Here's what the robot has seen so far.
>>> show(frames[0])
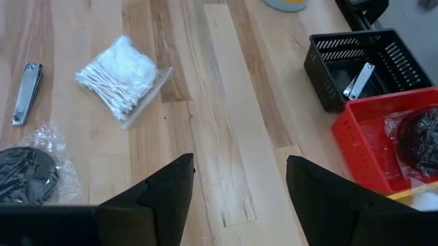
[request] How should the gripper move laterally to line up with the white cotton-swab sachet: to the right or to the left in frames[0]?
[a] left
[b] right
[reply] [a]
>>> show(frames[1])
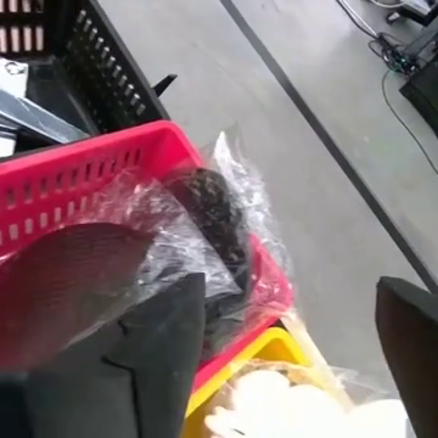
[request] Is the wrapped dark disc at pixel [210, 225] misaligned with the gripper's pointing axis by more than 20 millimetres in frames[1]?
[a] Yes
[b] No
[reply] [a]
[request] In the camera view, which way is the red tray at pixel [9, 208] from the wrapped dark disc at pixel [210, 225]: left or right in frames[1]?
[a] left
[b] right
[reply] [a]
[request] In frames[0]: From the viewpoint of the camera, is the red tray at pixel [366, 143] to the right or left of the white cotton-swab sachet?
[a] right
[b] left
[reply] [a]
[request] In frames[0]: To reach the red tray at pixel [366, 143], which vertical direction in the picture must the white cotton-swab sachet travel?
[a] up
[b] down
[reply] [b]
